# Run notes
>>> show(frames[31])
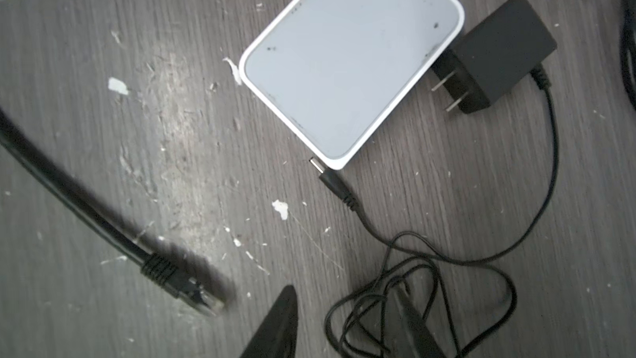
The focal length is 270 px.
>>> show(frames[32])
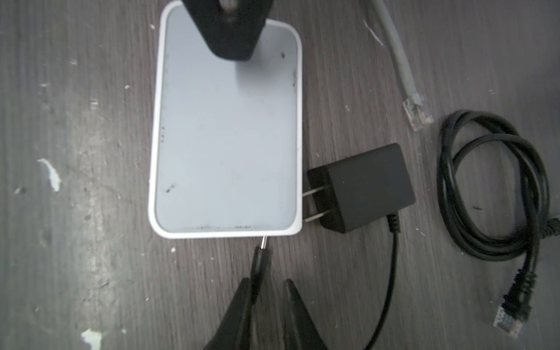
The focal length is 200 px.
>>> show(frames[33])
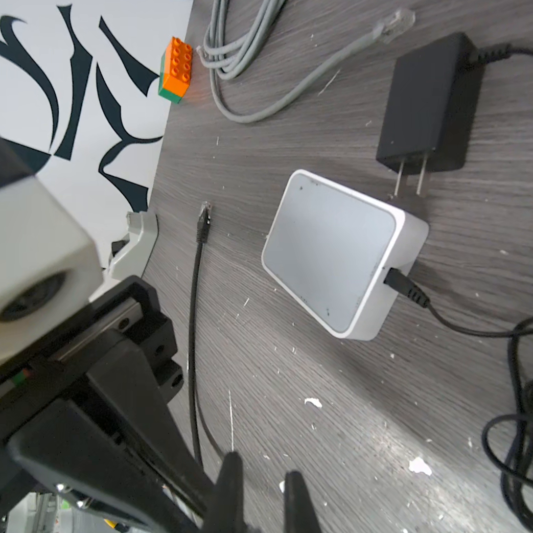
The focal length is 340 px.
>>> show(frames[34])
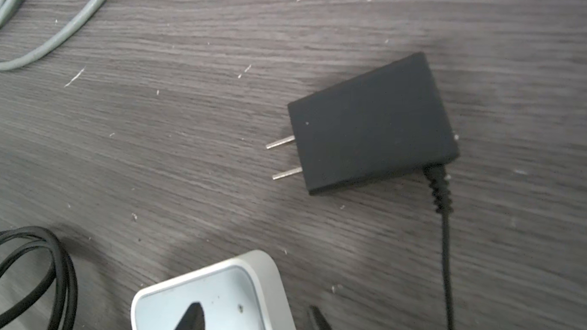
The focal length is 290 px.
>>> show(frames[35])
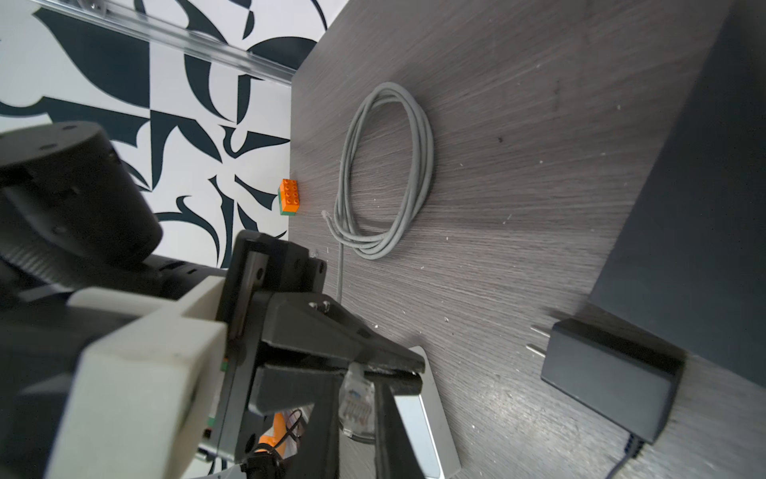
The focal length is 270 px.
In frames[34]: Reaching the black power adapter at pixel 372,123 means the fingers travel 4.2 centimeters to the right, 5.3 centimeters up and 3.0 centimeters forward.
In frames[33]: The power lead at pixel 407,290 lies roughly 10.5 centimeters from the fingertips.
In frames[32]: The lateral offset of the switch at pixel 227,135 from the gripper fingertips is 1.8 centimeters to the left.
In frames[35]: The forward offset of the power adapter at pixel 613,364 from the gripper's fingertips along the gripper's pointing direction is 2.9 centimeters.
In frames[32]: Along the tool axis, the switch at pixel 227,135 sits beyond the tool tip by 3.0 centimeters.
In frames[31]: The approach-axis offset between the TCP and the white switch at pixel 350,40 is 7.9 centimeters.
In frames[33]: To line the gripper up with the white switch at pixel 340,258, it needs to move 3.6 centimeters to the right.
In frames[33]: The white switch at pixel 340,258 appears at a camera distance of 19.0 centimeters.
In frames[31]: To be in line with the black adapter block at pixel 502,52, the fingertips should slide 8.2 centimeters to the right.
